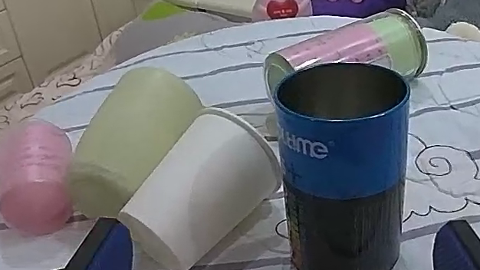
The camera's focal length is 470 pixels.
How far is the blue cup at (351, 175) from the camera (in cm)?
22.5
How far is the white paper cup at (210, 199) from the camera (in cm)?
27.8
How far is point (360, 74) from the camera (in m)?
0.248
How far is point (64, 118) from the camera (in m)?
0.447
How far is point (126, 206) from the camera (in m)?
0.258
